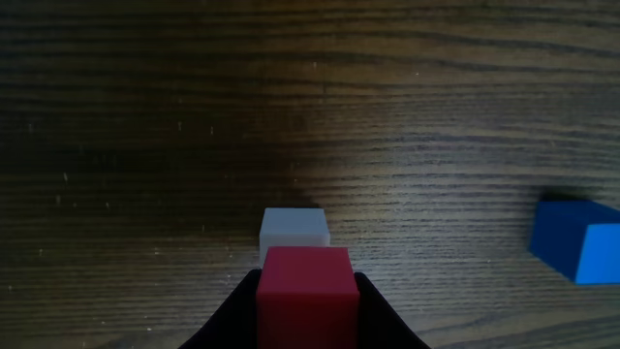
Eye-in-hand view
Query: How far off is the red cube at x=307, y=292 from whoever took this picture? Use cm. Round it. Answer in a sentence.
Result: I'd estimate 8 cm.
Query: What is the depth value of the white cube at x=293, y=228? Use cm. Round it. Answer in a sentence.
Result: I'd estimate 12 cm.
Query: In this picture, how far from the camera is the spot at pixel x=156, y=324? Use cm. Round it. Tell me briefly.
Result: Looks like 15 cm.
Query: dist the white cube at x=293, y=228 to the red cube at x=307, y=292? Use cm. Round it. Tell me briefly.
Result: Best guess: 4 cm.
